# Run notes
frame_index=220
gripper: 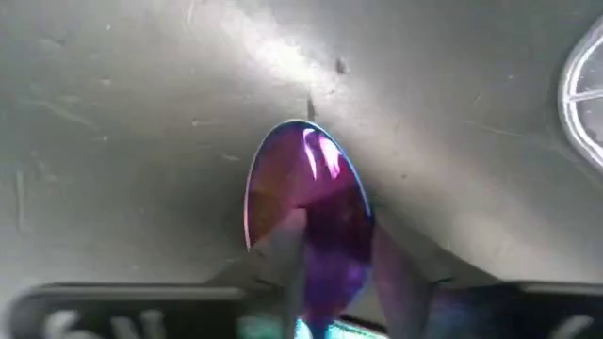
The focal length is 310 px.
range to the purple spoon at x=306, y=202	3.9 inches
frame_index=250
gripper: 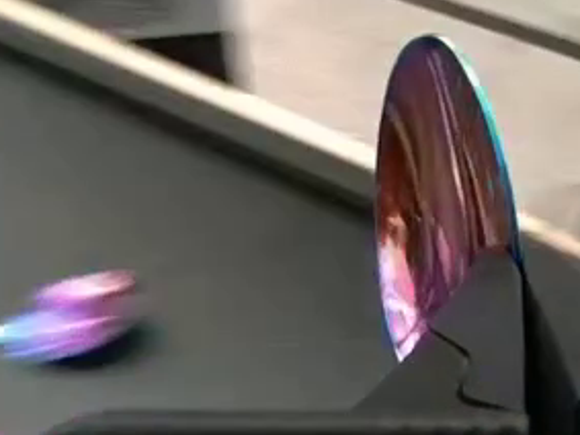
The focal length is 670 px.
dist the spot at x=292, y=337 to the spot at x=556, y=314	11.8 inches
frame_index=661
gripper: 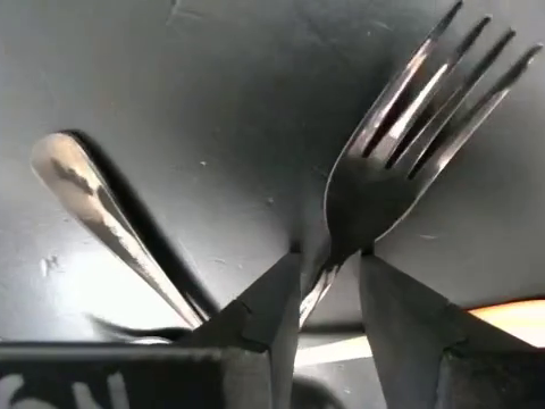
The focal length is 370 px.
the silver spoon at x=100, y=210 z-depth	4.4 inches
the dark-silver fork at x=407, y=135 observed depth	3.3 inches
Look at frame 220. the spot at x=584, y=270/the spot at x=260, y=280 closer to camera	The spot at x=260, y=280
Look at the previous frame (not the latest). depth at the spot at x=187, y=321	15.0 inches
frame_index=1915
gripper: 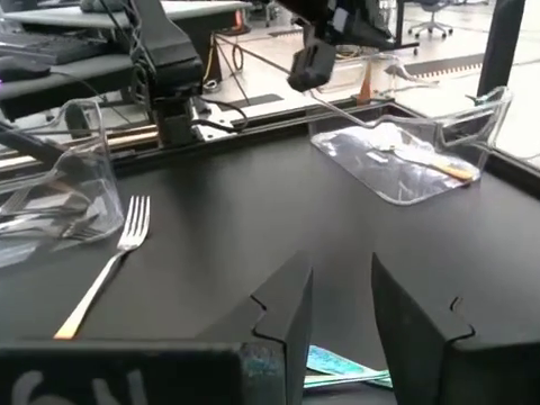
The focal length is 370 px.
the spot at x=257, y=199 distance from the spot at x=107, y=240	6.7 inches
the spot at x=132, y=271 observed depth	14.5 inches
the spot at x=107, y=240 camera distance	16.4 inches
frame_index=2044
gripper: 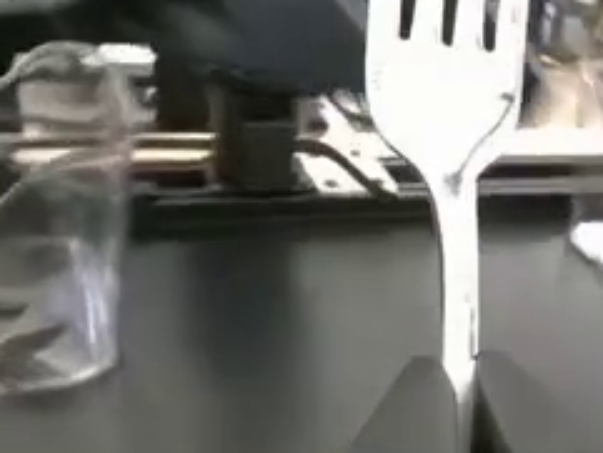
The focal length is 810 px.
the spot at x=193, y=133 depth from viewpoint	21.4 inches
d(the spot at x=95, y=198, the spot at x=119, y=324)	3.2 inches
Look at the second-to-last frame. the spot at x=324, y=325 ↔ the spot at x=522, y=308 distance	6.3 inches
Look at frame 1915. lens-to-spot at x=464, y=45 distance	148.2 inches
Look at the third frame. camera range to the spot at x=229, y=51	3.3 inches
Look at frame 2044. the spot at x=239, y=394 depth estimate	14.0 inches
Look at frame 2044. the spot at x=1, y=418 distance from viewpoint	13.2 inches
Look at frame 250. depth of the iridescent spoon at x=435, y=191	5.3 inches
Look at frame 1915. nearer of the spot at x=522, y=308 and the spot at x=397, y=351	The spot at x=397, y=351
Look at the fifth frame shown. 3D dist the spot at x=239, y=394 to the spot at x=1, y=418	3.8 inches
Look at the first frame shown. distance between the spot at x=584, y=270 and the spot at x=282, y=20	5.4 inches
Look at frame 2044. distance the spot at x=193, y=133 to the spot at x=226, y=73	14.2 inches
